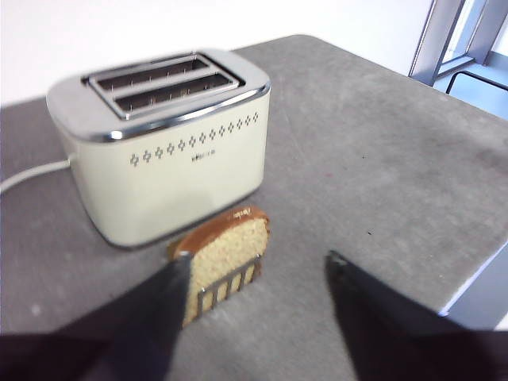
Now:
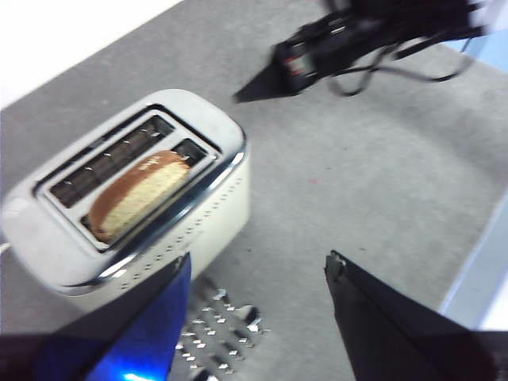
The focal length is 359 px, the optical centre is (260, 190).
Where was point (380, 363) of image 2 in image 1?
on the gripper
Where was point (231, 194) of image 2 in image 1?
[246, 127]
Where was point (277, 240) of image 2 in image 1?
[284, 211]
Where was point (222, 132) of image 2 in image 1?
[250, 72]
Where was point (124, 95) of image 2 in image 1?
hidden
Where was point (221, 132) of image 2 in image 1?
[249, 72]
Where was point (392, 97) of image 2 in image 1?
[414, 130]
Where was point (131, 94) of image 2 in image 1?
hidden
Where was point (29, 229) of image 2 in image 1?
[66, 98]
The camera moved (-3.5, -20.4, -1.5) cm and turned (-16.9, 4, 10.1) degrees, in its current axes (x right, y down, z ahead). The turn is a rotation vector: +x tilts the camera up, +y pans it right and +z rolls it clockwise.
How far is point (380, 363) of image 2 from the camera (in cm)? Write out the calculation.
Match in image 1: it moves with the camera, so can't triangulate
Depth ≈ 9.1 cm
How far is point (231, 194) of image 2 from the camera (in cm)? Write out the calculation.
Match in image 1: (246, 127)
Lens distortion: small
Without the rotation = (246, 127) rotated by (16.9, -4, -10.1) degrees = (196, 14)
Shift in y = 14 − 194 = -180 px
Pixels from centre = 14 − 190 = -176 px
Depth = (focal length × move down − pixels from centre × move ahead) / shift = (359 × (-20.4) − (-176) × (-1.5)) / (-180) = (-7323.6 − 264) / (-180) = -7587.6 / (-180) = 42.2 cm
